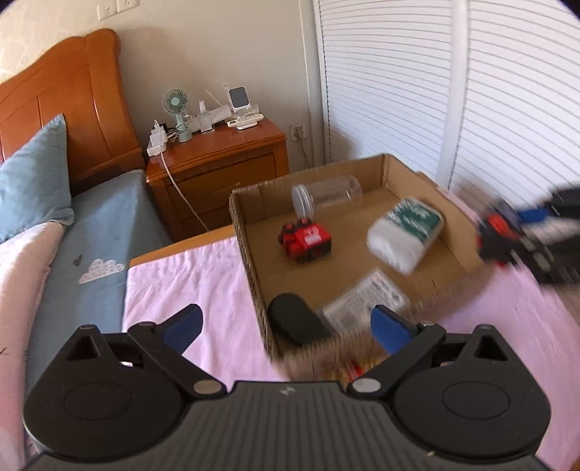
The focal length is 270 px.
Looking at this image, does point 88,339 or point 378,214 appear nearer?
point 88,339

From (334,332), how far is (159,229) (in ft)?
2.46

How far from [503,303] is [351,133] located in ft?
3.22

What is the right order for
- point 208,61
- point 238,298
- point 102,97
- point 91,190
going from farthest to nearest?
point 208,61 → point 91,190 → point 102,97 → point 238,298

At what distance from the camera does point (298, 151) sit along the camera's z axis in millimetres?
1342

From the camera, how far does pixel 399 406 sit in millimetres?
50

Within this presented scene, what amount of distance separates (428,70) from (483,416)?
0.77m

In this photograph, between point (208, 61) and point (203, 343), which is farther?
point (208, 61)

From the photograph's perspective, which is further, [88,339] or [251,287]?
[251,287]

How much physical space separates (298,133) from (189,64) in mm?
632

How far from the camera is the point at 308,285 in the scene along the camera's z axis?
0.30 m

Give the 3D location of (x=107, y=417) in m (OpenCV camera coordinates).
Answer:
(-0.040, 0.039, 0.041)

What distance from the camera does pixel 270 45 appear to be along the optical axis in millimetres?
946

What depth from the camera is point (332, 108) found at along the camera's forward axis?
1126mm

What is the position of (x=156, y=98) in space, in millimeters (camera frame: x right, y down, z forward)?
(-539, -594, 897)

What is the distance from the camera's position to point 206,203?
2.893 ft

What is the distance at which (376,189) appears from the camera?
423 millimetres

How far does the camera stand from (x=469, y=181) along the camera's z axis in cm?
54.6

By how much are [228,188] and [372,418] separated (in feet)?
2.93

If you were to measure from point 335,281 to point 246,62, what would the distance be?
42.41 inches

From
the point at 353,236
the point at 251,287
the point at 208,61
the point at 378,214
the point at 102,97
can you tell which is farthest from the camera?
the point at 208,61

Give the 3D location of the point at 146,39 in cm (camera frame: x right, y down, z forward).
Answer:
(-56.1, -81.0, 73.3)

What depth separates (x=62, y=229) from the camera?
605 millimetres
